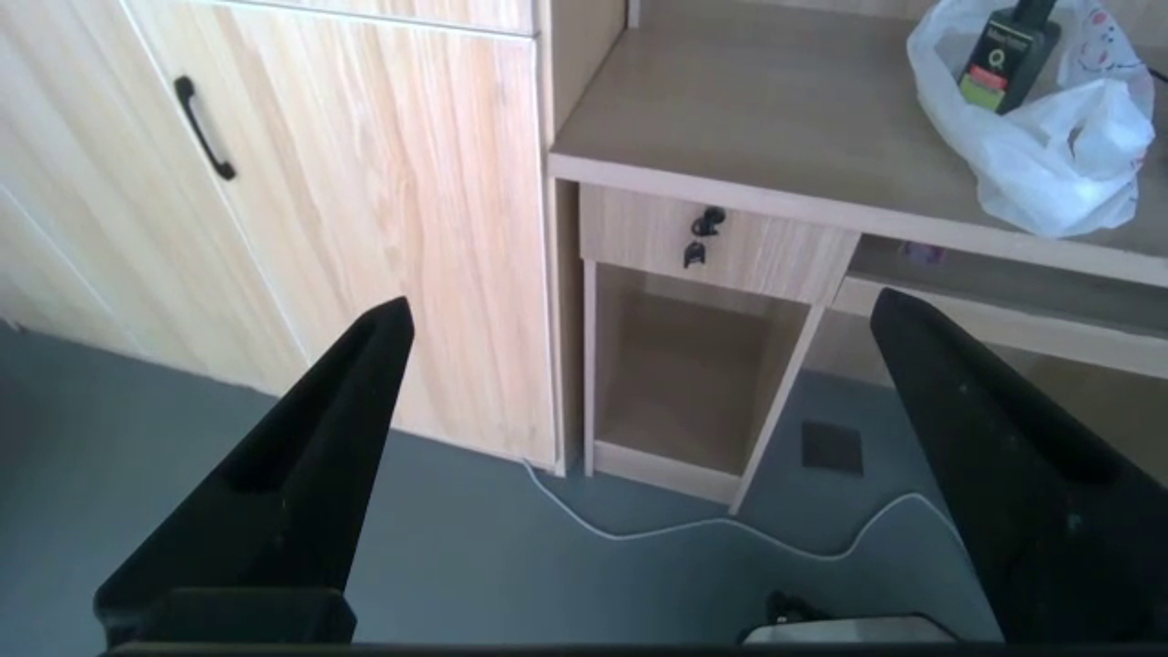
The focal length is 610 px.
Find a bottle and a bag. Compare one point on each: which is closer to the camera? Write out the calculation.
Bottle: at (1019, 35), depth ≈ 56.1 cm
Bag: at (1052, 156), depth ≈ 46.6 cm
Depths: 46.6 < 56.1
Closer to the camera: bag
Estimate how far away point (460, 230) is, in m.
0.67
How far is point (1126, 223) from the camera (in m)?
0.51
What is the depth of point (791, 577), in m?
0.94
